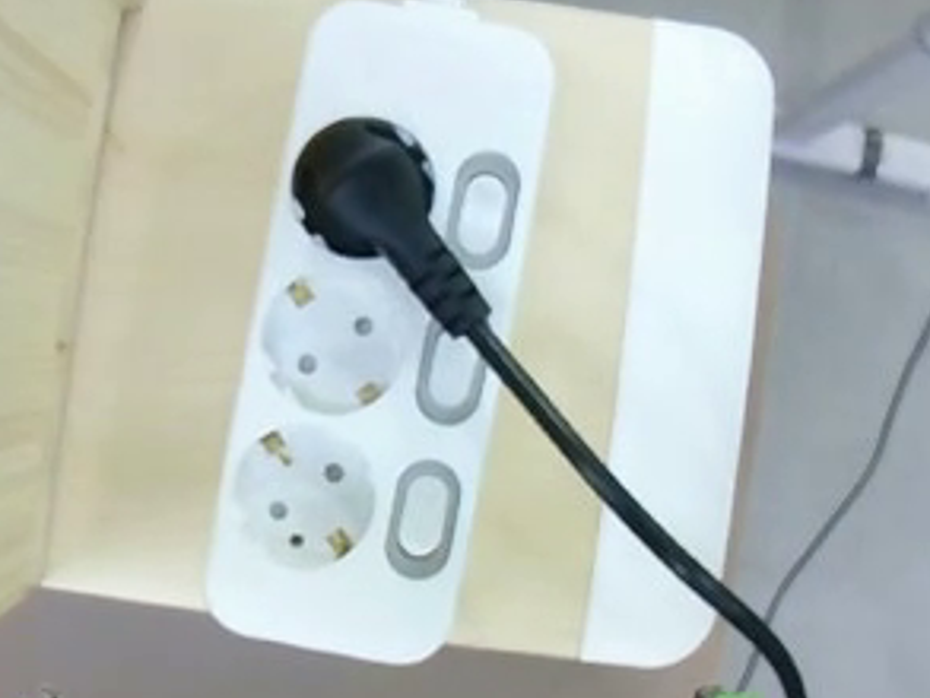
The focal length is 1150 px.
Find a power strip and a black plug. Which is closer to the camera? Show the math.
Power strip: at (363, 410), depth ≈ 30.5 cm
Black plug: at (363, 188), depth ≈ 25.9 cm
Depths: 25.9 < 30.5
Closer: black plug
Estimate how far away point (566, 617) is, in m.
0.343
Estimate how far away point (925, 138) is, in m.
1.243
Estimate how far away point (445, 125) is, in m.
0.303
